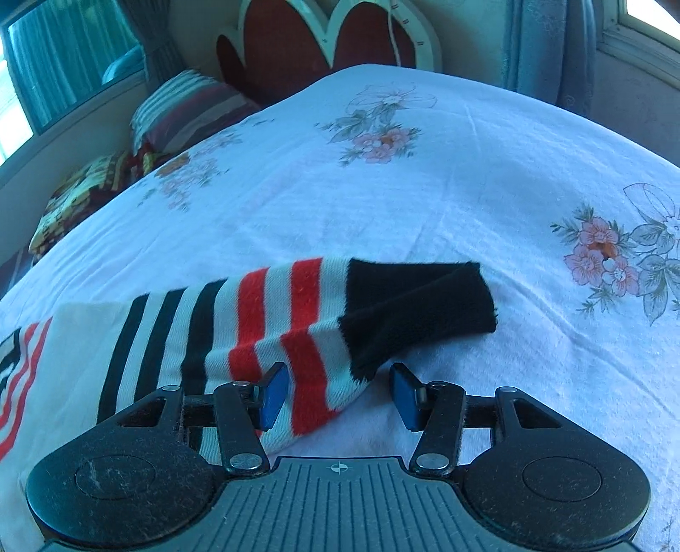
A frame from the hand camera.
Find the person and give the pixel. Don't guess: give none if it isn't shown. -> none
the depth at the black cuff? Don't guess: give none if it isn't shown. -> 159 millimetres
